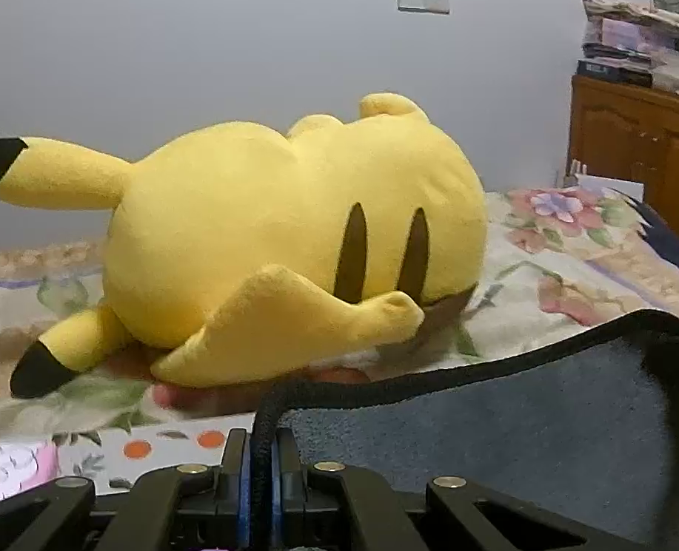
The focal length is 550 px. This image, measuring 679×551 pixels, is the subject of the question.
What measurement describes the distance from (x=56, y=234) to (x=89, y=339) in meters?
1.12

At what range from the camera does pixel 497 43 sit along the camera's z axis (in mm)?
1650

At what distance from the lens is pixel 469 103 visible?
1705 millimetres

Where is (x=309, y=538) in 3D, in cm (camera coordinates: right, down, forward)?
(-0.5, 4.9, 9.5)

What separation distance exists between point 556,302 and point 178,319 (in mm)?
473

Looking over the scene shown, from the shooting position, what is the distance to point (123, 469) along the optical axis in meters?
0.36

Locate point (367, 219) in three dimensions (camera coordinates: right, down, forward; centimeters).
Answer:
(2.6, -5.2, 51.0)

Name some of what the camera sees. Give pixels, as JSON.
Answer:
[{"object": "towel", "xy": [520, 453]}, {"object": "large yellow plush toy", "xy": [290, 261]}]

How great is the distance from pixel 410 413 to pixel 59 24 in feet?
4.84

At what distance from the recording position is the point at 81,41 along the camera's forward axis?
1.27m

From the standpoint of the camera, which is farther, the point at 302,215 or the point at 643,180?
the point at 643,180

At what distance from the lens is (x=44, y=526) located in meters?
0.07

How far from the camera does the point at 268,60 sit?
146.5 centimetres

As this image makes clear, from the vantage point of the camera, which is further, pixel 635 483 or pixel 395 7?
pixel 395 7

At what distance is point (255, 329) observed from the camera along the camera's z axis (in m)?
0.41

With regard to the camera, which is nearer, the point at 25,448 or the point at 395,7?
the point at 25,448

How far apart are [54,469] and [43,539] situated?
0.27 metres

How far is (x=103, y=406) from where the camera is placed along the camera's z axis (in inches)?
17.41
